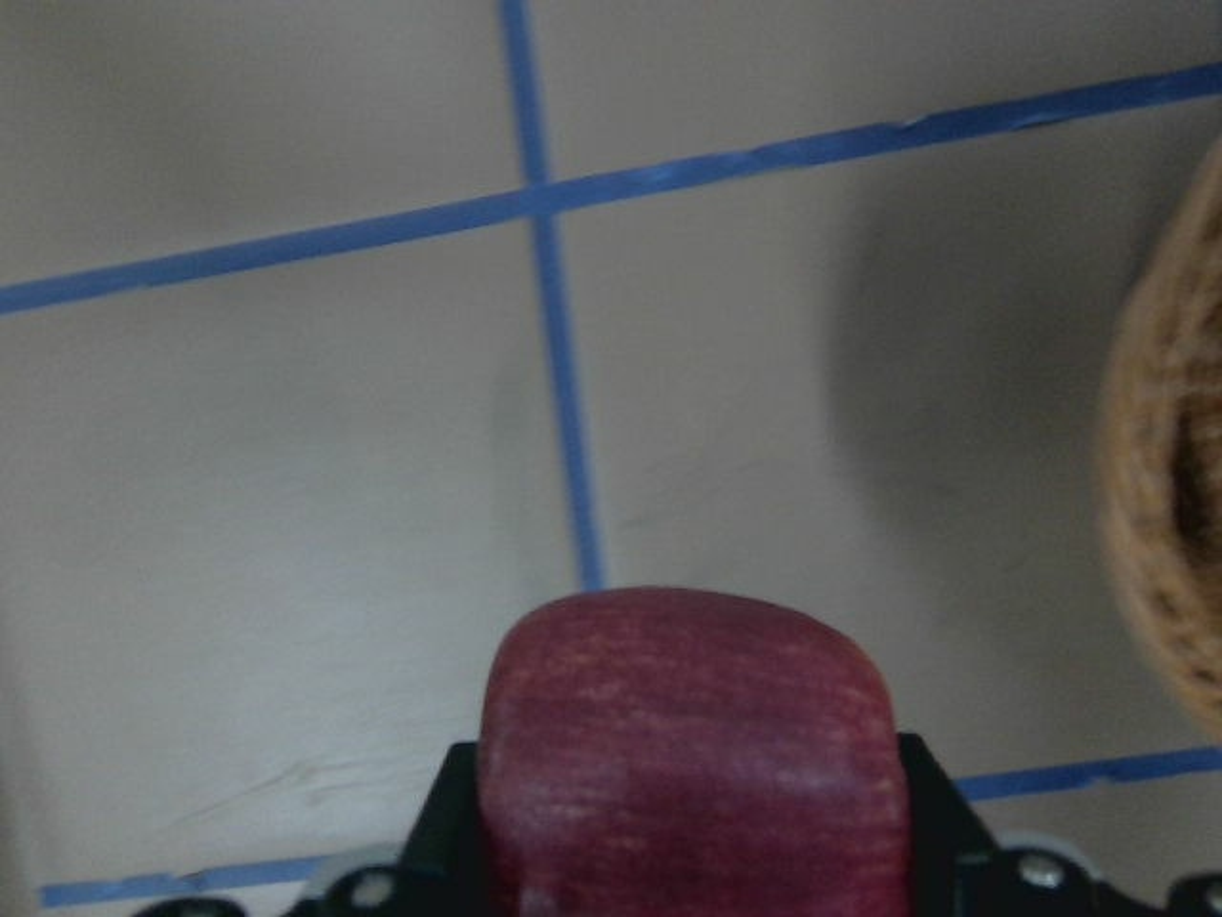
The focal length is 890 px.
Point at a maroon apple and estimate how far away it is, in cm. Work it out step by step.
Pixel: (690, 755)
Edges: (480, 752), (896, 752)
Apparent span = 896 − 480 = 416 px
True span ≈ 6.1 cm
Distance from the camera = focal length × true span / apparent span = 890 × 6.1 / 416 = 13.1 cm
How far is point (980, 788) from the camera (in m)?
0.34
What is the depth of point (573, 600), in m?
0.15
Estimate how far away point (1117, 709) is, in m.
0.33
